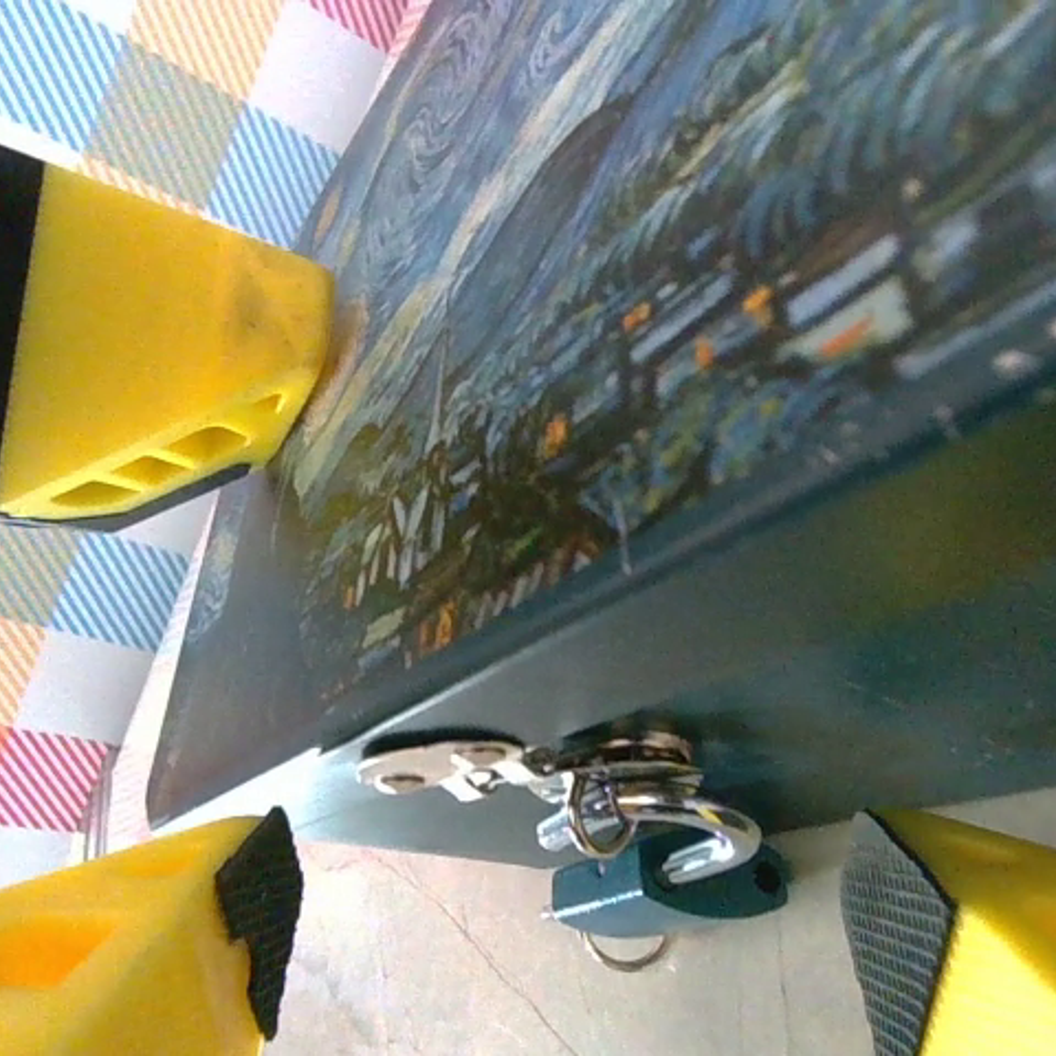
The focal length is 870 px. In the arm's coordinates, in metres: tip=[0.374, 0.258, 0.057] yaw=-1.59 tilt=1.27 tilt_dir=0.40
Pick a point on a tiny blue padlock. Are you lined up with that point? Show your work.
Tiny blue padlock: at (665, 885)
Spot straight below the gripper: (711, 883)
Error right in the image ≈ -0.010 m
Error up in the image ≈ 0.002 m
Image right, in the arm's axes = (cos(yaw), sin(yaw)) = (cos(-1.59), sin(-1.59)) = (-0.019, -1.000)
Image up, in the arm's axes = (-sin(yaw), cos(yaw)) = (1.000, -0.019)
Move = error right × image right + error up × image up = -0.010 × (-0.019, -1.000) + 0.002 × (1.000, -0.019) = (0.002, 0.010) m
Goal = tip + move = (0.374, 0.258) + (0.002, 0.010) = (0.376, 0.268) m
Distance to move = √(0.002² + 0.010²) = 0.010 m
Lined up (within 0.02 m)? 0.010 < 0.02, so yes
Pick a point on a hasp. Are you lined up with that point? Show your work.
Hasp: at (449, 768)
Spot straight below the gripper: (711, 883)
Error right in the image ≈ 0.004 m
Error up in the image ≈ 0.005 m
Image right, in the arm's axes = (cos(yaw), sin(yaw)) = (cos(-1.59), sin(-1.59)) = (-0.019, -1.000)
Image up, in the arm's axes = (-sin(yaw), cos(yaw)) = (1.000, -0.019)
Move = error right × image right + error up × image up = 0.004 × (-0.019, -1.000) + 0.005 × (1.000, -0.019) = (0.005, -0.004) m
Goal = tip + move = (0.374, 0.258) + (0.005, -0.004) = (0.379, 0.254) m
Distance to move = √(0.005² + (-0.004)²) = 0.006 m
Lined up (within 0.02 m)? 0.006 < 0.02, so yes
